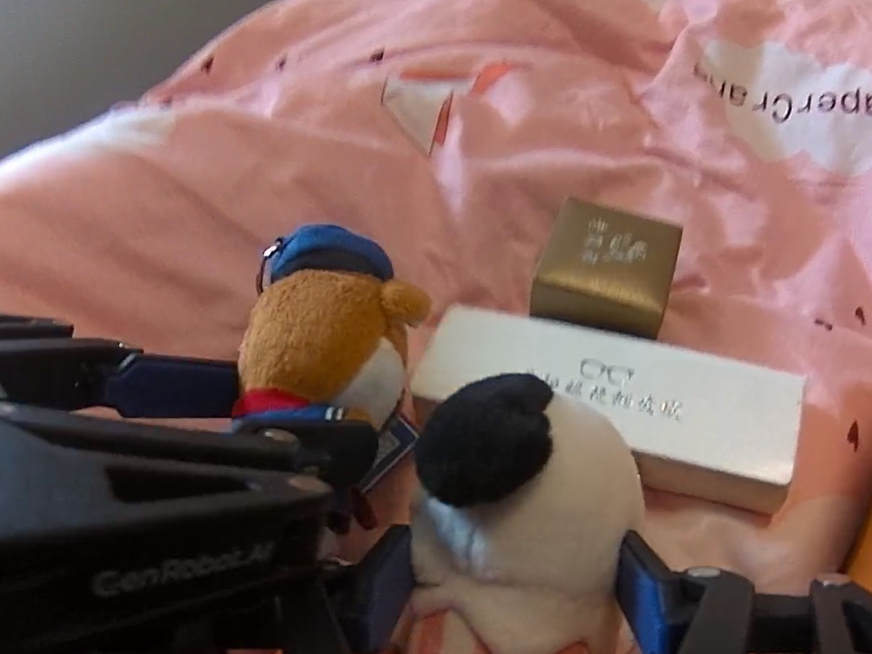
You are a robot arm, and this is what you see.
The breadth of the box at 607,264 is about 5.7 centimetres.
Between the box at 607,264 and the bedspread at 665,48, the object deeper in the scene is the bedspread.
